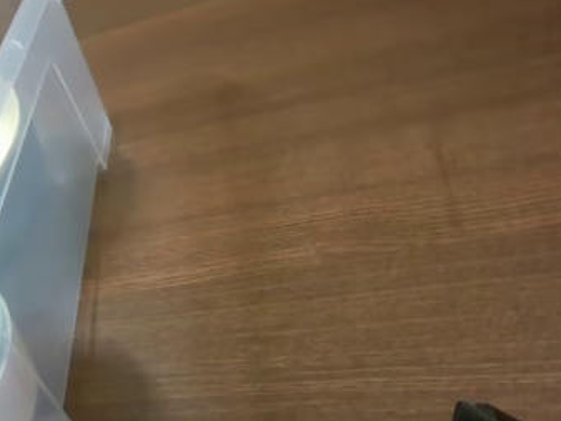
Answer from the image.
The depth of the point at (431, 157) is 33.0 cm.
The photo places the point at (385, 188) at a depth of 32.0 cm.
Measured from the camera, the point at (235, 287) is 29.1 cm away.
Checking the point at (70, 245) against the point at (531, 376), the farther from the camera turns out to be the point at (70, 245).
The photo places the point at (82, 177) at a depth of 34.6 cm.
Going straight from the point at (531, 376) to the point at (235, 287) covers 14.1 cm.
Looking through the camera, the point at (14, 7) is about 37.1 cm away.
